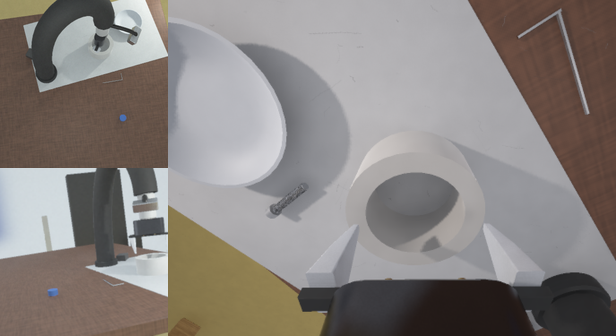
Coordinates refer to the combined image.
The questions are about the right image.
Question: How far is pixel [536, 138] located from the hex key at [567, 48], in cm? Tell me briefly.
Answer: About 7.0cm apart.

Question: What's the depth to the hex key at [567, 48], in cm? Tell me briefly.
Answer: 15.0cm, roughly.

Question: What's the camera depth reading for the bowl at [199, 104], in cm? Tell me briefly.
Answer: 19.1cm from the camera.

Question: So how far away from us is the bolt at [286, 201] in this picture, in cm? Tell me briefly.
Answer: Around 22.2cm.

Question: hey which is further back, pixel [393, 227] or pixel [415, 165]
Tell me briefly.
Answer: Pixel [393, 227], it's more distant.

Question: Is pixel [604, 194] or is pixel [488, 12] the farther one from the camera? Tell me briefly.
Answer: I think pixel [604, 194].

